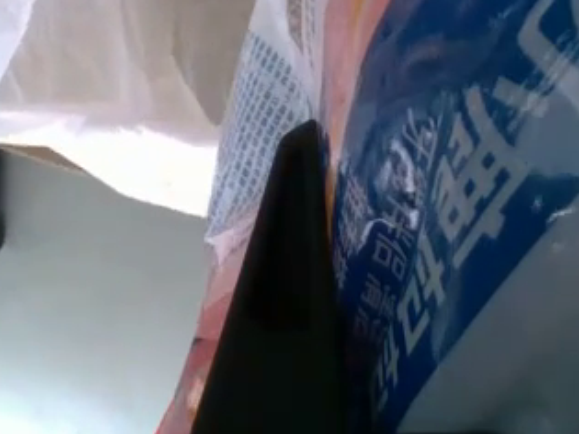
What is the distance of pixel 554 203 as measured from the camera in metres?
0.057

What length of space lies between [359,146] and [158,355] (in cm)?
156.7

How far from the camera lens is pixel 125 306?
1.616 m

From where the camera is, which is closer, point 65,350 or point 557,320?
point 557,320

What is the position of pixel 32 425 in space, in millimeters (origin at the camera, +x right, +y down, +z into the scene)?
(-816, 660, 1927)

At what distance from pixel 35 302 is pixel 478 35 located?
6.468 feet

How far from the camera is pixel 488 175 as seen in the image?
63 mm

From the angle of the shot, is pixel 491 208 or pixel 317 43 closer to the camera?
pixel 491 208

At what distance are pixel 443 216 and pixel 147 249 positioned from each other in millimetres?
1525

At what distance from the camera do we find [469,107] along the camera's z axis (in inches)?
2.55

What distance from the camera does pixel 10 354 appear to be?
1.956 metres

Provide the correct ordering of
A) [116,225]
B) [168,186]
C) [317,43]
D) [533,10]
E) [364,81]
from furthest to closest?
[116,225] > [168,186] > [317,43] > [364,81] > [533,10]

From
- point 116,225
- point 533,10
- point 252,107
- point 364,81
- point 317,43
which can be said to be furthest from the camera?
point 116,225

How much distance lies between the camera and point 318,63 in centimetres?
10.5

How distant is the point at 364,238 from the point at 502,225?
0.024 meters

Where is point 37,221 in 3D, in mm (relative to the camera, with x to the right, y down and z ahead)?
(-758, 11, 1798)

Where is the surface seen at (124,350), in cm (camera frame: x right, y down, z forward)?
(-44.8, 35.9, 164.2)

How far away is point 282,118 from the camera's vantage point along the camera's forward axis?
0.125 meters

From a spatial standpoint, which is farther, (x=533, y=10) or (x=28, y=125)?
(x=28, y=125)

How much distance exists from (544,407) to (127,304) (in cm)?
162.8

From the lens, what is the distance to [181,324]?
1.509 metres

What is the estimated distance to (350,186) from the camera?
85 mm
